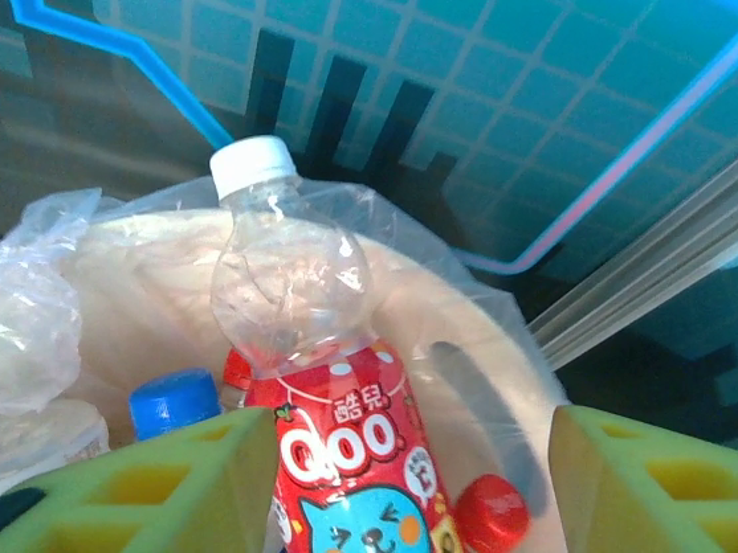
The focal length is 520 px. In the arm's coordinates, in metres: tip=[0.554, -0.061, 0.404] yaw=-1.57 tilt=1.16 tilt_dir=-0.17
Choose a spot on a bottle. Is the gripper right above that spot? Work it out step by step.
Bottle: at (358, 487)
Spot straight below the gripper: (297, 526)
Error right in the image ~ 0.016 m
Error up in the image ~ 0.010 m
Image right, in the arm's axes = (cos(yaw), sin(yaw)) = (cos(-1.57), sin(-1.57)) = (0.001, -1.000)
Image up, in the arm's axes = (-sin(yaw), cos(yaw)) = (1.000, 0.001)
Move = error right * image right + error up * image up = 0.016 * (0.001, -1.000) + 0.010 * (1.000, 0.001) = (0.010, -0.016) m
Goal = tip + move = (0.554, -0.061) + (0.010, -0.016) = (0.564, -0.077) m
Length of the move = sqrt(0.010**2 + (-0.016)**2) = 0.019 m
Lined up (within 0.02 m)? 0.019 < 0.02, so yes
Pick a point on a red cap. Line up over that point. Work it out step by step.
Red cap: at (490, 512)
Spot straight below the gripper: (297, 526)
Error right in the image ~ 0.086 m
Error up in the image ~ 0.014 m
Image right, in the arm's axes = (cos(yaw), sin(yaw)) = (cos(-1.57), sin(-1.57)) = (0.001, -1.000)
Image up, in the arm's axes = (-sin(yaw), cos(yaw)) = (1.000, 0.001)
Move = error right * image right + error up * image up = 0.086 * (0.001, -1.000) + 0.014 * (1.000, 0.001) = (0.014, -0.086) m
Goal = tip + move = (0.554, -0.061) + (0.014, -0.086) = (0.568, -0.147) m
Length of the move = sqrt(0.014**2 + (-0.086)**2) = 0.087 m
Lined up already (within 0.02 m)? 0.087 >= 0.02, so no
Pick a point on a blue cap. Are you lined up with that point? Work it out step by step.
Blue cap: at (179, 400)
Spot straight below the gripper: (297, 526)
Error right in the image ~ -0.046 m
Error up in the image ~ 0.041 m
Image right, in the arm's axes = (cos(yaw), sin(yaw)) = (cos(-1.57), sin(-1.57)) = (0.001, -1.000)
Image up, in the arm's axes = (-sin(yaw), cos(yaw)) = (1.000, 0.001)
Move = error right * image right + error up * image up = -0.046 * (0.001, -1.000) + 0.041 * (1.000, 0.001) = (0.041, 0.046) m
Goal = tip + move = (0.554, -0.061) + (0.041, 0.046) = (0.595, -0.015) m
Length of the move = sqrt(0.041**2 + 0.046**2) = 0.062 m
Lined up (within 0.02 m)? 0.062 >= 0.02, so no
